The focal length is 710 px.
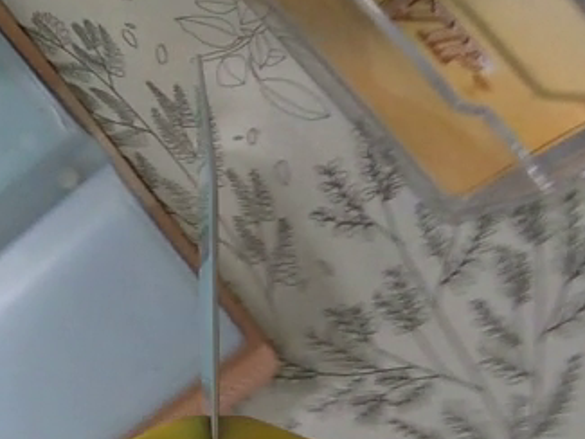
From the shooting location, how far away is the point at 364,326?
20.4cm

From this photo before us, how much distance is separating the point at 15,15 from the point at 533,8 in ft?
0.45

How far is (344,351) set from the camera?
20.5 cm

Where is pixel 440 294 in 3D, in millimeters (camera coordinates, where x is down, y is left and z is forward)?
(21, -41, 204)

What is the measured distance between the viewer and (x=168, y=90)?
19.6 cm

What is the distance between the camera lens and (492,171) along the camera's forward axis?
18.2 cm

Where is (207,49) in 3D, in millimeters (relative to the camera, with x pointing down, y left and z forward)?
(-48, 24, 195)

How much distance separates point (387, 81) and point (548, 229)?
0.06 meters

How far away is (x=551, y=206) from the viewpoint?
201 millimetres

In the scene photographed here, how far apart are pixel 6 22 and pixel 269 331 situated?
0.385 feet

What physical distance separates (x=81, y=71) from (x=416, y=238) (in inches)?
4.17

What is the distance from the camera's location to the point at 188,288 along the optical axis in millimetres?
197

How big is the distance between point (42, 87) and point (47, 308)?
0.204 ft

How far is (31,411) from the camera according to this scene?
0.20 m

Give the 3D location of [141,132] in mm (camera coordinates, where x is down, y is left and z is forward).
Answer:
(-25, 43, 198)

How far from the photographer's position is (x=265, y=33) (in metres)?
0.19

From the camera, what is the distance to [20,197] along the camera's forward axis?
186mm

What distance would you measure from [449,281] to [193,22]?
0.334ft
